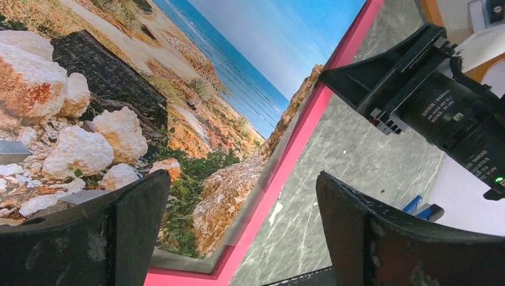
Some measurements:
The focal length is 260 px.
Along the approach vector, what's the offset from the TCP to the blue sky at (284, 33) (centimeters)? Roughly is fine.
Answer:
The approach depth from the fingertips to the blue sky at (284, 33) is about 17 cm.
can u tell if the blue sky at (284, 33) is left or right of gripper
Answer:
To bring the tool in line with the blue sky at (284, 33), nudge it right.
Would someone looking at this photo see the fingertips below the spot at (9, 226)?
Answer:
No.
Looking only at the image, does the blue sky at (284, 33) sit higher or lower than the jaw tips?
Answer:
The blue sky at (284, 33) is higher in the image.
